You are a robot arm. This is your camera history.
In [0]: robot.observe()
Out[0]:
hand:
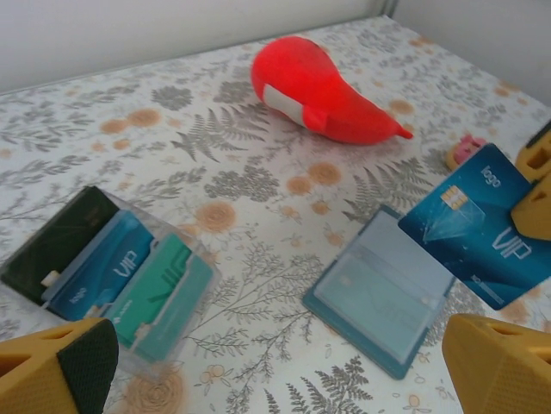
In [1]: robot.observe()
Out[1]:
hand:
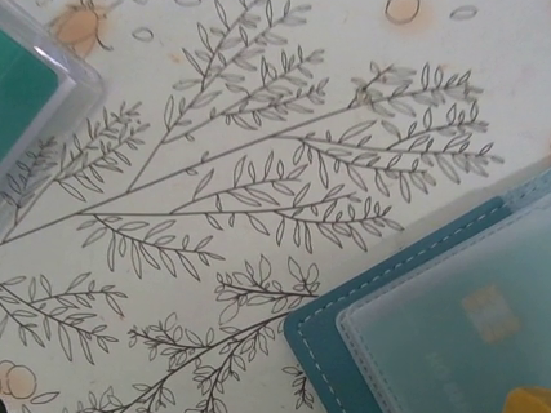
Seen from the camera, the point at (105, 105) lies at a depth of one hundred forty-one millimetres.
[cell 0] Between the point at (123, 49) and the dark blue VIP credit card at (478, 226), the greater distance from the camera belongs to the point at (123, 49).
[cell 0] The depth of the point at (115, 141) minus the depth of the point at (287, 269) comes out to eighty-nine millimetres.
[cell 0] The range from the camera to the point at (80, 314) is two hundred thirty-seven millimetres.
